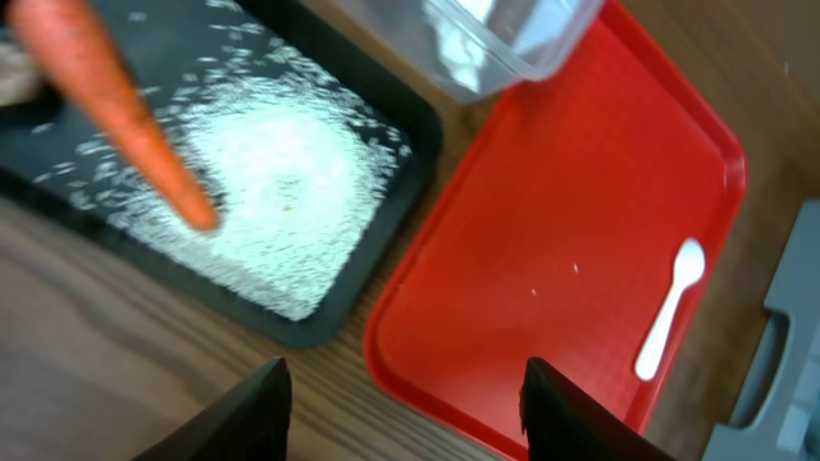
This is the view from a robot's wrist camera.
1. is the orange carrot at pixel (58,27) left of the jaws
yes
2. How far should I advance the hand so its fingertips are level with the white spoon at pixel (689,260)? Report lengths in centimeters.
30.2 cm or so.
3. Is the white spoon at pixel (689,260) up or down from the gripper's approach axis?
Move down.
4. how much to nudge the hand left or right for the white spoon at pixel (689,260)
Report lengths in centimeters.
29.1 cm to the right.
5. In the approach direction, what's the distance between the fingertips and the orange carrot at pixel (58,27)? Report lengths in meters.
0.176 m along the approach axis.
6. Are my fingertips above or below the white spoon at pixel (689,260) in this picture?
The fingertips appear below the white spoon at pixel (689,260) in the picture.
